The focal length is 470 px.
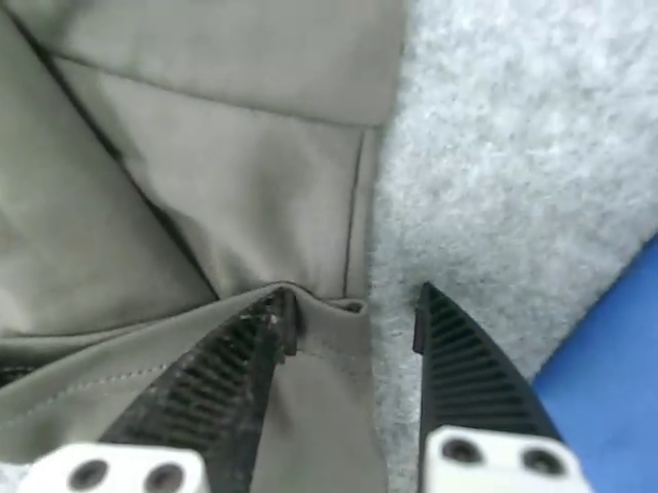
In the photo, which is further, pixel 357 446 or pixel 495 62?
pixel 357 446

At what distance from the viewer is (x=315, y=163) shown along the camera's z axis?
4.19 inches

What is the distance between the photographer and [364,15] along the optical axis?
9.1cm

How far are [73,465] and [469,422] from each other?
0.066 metres

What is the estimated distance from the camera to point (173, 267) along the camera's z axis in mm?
120

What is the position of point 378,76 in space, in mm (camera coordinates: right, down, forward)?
(11, -34, 97)

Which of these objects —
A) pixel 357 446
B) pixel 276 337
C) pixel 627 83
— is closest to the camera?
pixel 627 83

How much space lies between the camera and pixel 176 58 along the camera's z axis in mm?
100

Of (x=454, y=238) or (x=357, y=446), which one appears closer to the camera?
(x=454, y=238)

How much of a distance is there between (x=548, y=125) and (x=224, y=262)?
81 mm

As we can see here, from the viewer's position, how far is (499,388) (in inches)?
3.55

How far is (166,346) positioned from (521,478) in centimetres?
9.2

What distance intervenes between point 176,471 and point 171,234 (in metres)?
0.061

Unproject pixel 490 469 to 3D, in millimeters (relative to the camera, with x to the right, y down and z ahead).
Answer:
(25, 35, 71)

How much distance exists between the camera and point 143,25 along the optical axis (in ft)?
0.319

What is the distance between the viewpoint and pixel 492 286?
11.9 centimetres

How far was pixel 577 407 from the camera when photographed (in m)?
0.116

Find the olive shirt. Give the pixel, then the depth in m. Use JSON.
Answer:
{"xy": [186, 154], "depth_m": 0.109}
